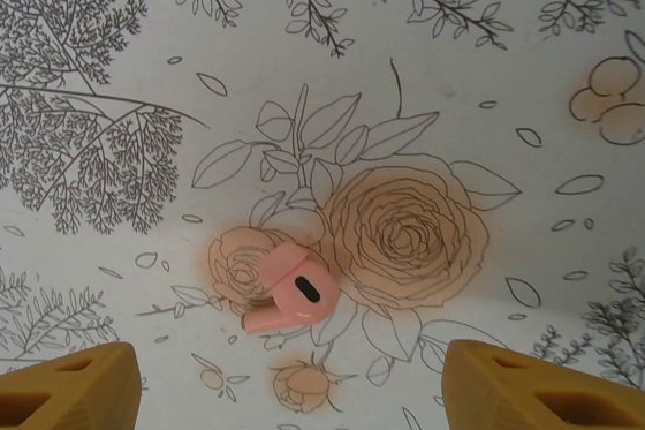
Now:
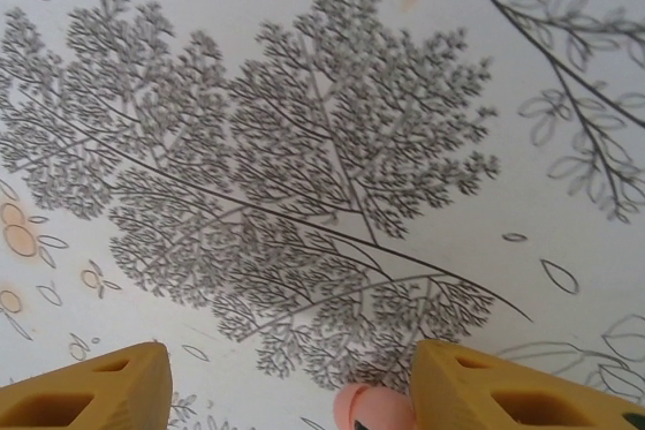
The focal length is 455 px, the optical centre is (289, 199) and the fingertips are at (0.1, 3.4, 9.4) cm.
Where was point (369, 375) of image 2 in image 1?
[127, 211]
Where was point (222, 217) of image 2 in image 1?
out of view
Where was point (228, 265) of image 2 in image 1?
[11, 143]
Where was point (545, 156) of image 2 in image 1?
out of view
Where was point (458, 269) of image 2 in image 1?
[150, 98]
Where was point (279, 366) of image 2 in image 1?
[69, 223]
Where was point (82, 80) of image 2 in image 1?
out of view
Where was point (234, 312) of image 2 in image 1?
[27, 184]
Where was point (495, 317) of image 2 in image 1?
[186, 132]
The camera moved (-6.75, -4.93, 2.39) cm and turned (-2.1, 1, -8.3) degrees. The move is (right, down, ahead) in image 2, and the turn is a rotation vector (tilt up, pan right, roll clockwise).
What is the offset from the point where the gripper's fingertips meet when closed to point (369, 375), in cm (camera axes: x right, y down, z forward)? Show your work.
Same point in image 1: (127, 211)
Lens distortion: small
Without the rotation = (127, 211) rotated by (2.1, -1, 8.3) degrees = (119, 170)
Disparity in x = 119 - 369 = -250 px
Pixels from centre = 119 - 289 = -170 px
Depth = (focal length · move right - pixels from centre · move ahead) / disparity = (455 · (-6.75) - (-170) · 2.39) / (-250) = (-3071.25 - (-406.3)) / (-250) = -2664.95 / (-250) = 10.7 cm
Right of the camera = (x - centre x) · depth / focal length = (369 - 289) · 10.7 / 455 = 1.9 cm
Down from the camera = (y - centre y) · depth / focal length = (375 - 199) · 10.7 / 455 = 4.1 cm
Offset = (right, down, depth) - fingertips = (1.9, 4.1, 10.7) - (0.1, 3.4, 9.4) = (1.8, 0.7, 1.3) cm
Is that point where the fingertips would close? maybe
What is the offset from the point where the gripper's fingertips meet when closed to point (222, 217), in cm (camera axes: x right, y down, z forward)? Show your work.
Same point in image 1: out of view, so can't triangulate
Estimated depth ≈ 10.5 cm
Right of the camera = (x - centre x) · depth / focal length = (222 - 289) · 10.5 / 455 = -1.5 cm
Down from the camera = (y - centre y) · depth / focal length = (217 - 199) · 10.5 / 455 = 0.4 cm
Offset = (right, down, depth) - fingertips = (-1.5, 0.4, 10.5) - (0.1, 3.4, 9.4) = (-1.6, -3.0, 1.1) cm
Is that point where the fingertips would close? no
